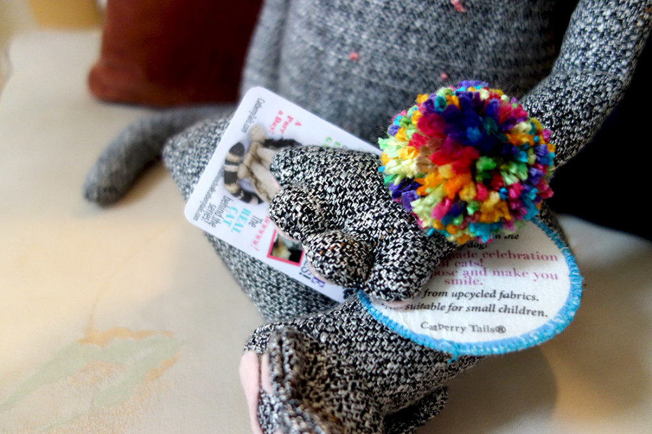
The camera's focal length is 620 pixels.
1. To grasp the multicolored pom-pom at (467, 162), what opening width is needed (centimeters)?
5.1cm
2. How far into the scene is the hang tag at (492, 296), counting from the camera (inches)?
8.0in
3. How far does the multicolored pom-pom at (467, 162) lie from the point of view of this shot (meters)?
0.178m
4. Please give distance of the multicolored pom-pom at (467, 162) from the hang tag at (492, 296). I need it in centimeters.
5.1cm
